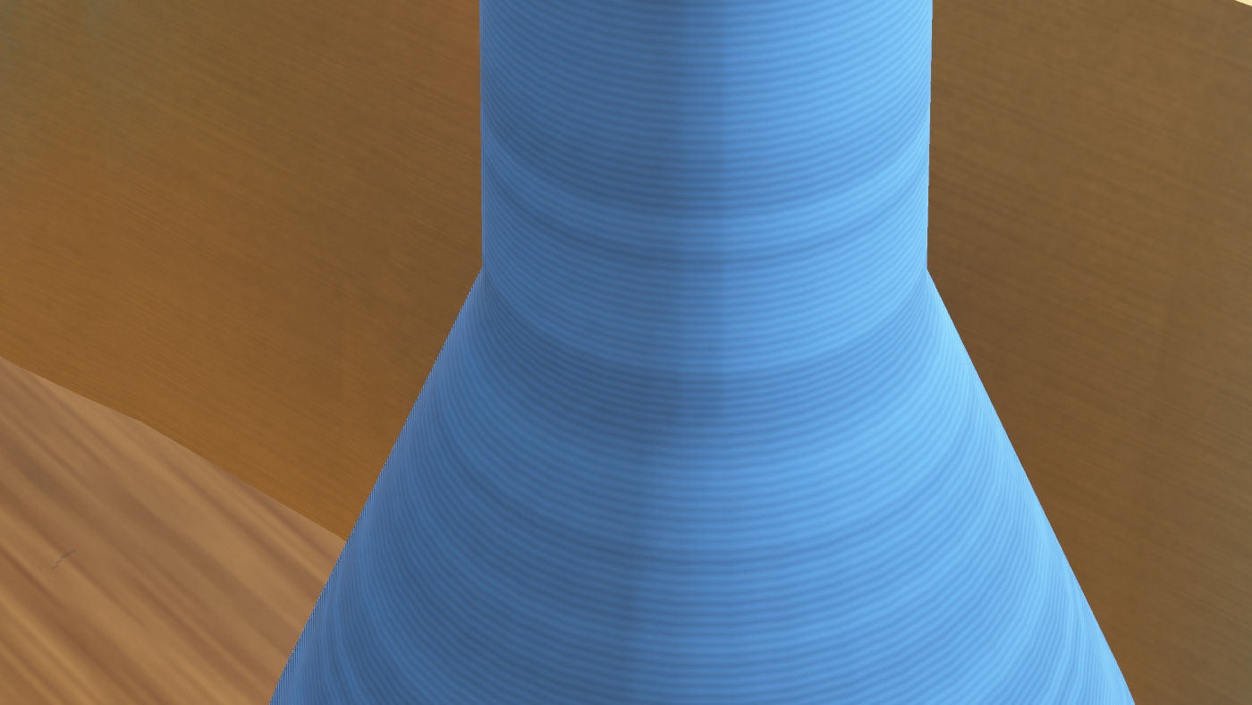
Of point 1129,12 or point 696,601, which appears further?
point 1129,12

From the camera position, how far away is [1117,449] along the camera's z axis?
328 millimetres

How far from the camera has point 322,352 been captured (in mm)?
430

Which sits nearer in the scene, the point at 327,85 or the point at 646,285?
the point at 646,285

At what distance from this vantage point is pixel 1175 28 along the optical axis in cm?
29.4

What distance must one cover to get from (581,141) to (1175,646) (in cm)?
19.1

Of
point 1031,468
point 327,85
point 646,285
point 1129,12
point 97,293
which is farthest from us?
point 97,293

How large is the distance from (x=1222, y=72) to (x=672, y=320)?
137 millimetres

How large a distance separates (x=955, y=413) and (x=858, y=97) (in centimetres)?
3.2

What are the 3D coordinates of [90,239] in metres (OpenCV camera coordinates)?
(-0.093, -0.020, 0.458)

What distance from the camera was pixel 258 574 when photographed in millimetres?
511

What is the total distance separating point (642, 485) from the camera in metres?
0.180

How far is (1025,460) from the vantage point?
33.9 centimetres

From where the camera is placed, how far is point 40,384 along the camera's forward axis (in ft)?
1.828

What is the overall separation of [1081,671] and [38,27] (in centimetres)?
27.7

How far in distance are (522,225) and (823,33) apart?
0.085 ft

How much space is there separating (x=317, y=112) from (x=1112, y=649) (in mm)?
144

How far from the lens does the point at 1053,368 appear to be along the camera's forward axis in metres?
0.329

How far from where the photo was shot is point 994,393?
0.337 meters

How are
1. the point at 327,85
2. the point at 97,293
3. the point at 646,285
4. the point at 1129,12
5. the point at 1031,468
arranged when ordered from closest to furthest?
the point at 646,285
the point at 1129,12
the point at 1031,468
the point at 327,85
the point at 97,293

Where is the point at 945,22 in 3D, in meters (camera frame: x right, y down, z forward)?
(0.038, -0.039, 0.314)

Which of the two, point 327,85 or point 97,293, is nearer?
point 327,85

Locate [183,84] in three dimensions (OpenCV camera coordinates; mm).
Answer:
(-70, -42, 419)
